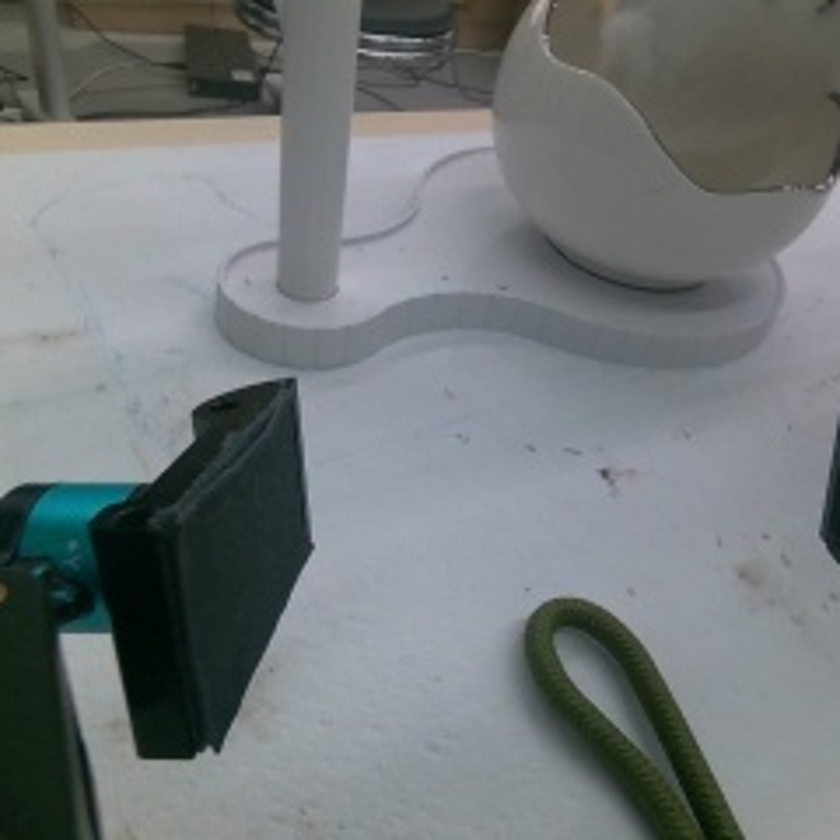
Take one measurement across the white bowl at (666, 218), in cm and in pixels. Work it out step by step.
Physical size: about 12.5 cm
Opposite edges: (495, 99), (811, 222)
Size in the image = sqrt((811 - 495)^2 + (222 - 99)^2) = 339 px
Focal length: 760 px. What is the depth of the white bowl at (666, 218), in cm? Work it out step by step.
Depth = focal length * physical size / size in the image = 760 * 12.5 / 339 = 28.0 cm
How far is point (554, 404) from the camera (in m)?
0.260
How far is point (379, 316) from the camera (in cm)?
25.5
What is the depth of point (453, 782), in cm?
15.7
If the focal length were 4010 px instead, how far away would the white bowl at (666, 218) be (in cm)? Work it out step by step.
Depth = focal length * physical size / size in the image = 4010 * 12.5 / 339 = 147.9 cm
